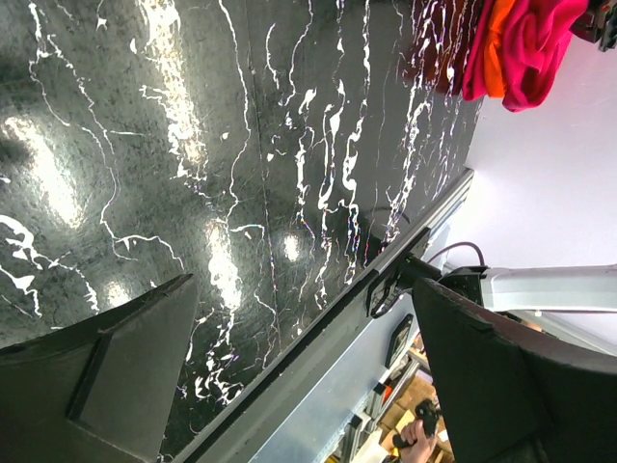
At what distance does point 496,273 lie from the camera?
0.544m

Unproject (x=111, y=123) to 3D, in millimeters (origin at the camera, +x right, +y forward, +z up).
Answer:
(-97, 181, 54)

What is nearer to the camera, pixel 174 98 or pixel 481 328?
pixel 481 328

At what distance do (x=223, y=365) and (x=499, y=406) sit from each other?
1.035 ft

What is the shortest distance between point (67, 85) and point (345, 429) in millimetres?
952

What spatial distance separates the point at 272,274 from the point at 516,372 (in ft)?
0.957

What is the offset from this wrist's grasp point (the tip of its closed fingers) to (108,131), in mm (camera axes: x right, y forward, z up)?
(-97, 33, 70)

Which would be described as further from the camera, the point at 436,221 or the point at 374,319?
the point at 436,221

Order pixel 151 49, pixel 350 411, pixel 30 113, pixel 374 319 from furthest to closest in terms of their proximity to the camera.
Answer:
pixel 350 411 → pixel 374 319 → pixel 151 49 → pixel 30 113

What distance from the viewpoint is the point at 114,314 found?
97mm

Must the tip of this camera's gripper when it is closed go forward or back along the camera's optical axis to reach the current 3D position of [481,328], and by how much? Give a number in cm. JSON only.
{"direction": "back", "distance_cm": 5.8}

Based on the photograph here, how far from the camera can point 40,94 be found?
0.507 feet

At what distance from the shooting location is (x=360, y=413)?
3.125 feet

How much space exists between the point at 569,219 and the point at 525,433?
825mm

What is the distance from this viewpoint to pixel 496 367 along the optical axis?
8.3cm

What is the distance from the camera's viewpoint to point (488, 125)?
2.430ft

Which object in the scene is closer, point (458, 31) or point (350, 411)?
point (458, 31)

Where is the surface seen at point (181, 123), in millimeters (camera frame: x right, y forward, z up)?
(-72, 211, 63)

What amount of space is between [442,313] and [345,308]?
1.430 ft

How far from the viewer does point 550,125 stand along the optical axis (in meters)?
0.672

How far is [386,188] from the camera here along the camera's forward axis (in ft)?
1.574

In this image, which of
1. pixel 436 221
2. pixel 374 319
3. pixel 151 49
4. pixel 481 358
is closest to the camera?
pixel 481 358

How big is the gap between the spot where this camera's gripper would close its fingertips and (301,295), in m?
0.278

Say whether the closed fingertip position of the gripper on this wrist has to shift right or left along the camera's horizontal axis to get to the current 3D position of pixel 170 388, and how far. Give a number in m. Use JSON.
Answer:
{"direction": "left", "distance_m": 0.044}

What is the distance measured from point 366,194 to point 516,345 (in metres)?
0.368

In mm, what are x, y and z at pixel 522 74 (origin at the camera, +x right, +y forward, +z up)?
(275, 482, 208)

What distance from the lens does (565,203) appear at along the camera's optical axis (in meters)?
0.730
